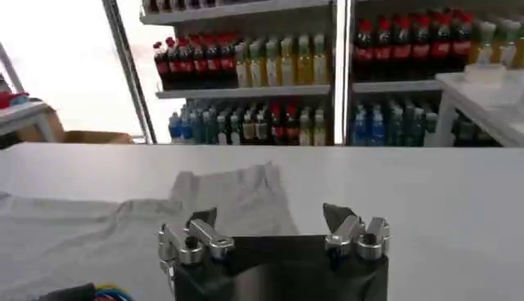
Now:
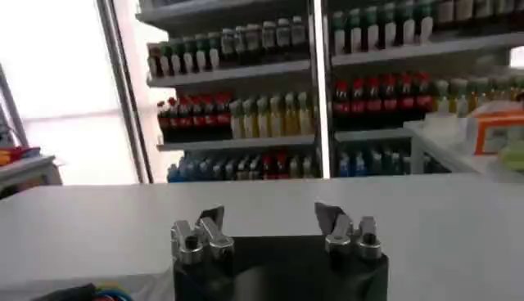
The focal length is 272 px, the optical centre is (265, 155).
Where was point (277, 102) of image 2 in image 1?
[290, 45]
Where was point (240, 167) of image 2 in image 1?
[246, 118]
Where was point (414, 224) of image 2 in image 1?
[468, 219]
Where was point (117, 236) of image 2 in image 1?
[106, 216]
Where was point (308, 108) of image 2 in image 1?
[324, 53]
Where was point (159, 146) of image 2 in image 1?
[158, 94]
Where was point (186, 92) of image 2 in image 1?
[185, 30]
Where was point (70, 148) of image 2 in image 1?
[67, 91]
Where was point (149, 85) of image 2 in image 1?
[143, 22]
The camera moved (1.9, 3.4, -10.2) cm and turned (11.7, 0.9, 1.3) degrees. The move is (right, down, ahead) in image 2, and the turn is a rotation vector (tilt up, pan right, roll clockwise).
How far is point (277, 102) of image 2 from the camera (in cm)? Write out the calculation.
Match in image 1: (290, 45)
Lens distortion: small
Without the rotation = (290, 45) rotated by (-11.7, -0.9, -1.3) degrees = (283, 105)
Shift in x = 283 - 277 = 6 px, too small to triangulate
Estimated depth ≈ 136.2 cm
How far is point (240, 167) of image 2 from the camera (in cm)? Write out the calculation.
Match in image 1: (246, 118)
Lens distortion: small
Without the rotation = (246, 118) rotated by (-11.7, -0.9, -1.3) degrees = (242, 174)
Shift in y = 174 - 167 = 7 px, too small to triangulate
Estimated depth ≈ 147.3 cm
